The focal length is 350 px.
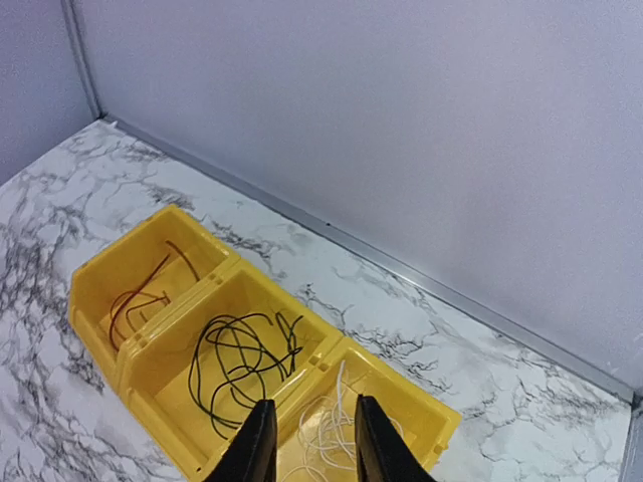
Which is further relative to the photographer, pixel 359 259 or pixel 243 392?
pixel 359 259

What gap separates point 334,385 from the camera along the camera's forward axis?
308mm

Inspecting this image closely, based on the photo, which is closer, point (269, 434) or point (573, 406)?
point (269, 434)

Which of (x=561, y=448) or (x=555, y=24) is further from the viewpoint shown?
(x=561, y=448)

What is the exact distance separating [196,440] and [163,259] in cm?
21.1

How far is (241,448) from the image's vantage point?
6.7 cm

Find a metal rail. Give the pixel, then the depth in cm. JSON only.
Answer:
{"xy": [422, 277], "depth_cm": 41.3}

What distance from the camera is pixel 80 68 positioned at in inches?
23.83

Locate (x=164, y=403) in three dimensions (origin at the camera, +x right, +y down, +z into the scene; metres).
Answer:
(-0.146, 0.162, 0.292)

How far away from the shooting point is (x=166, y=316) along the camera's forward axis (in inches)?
10.85

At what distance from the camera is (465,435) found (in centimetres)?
28.4

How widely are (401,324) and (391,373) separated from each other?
121 millimetres

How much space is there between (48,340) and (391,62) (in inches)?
19.11

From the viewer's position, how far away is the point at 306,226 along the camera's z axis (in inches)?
18.27

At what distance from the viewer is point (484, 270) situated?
36.7cm

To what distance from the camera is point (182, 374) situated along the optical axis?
0.313 meters

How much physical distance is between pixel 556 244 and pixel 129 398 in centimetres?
43.0

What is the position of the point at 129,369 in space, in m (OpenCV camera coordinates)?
(-0.155, 0.111, 0.250)
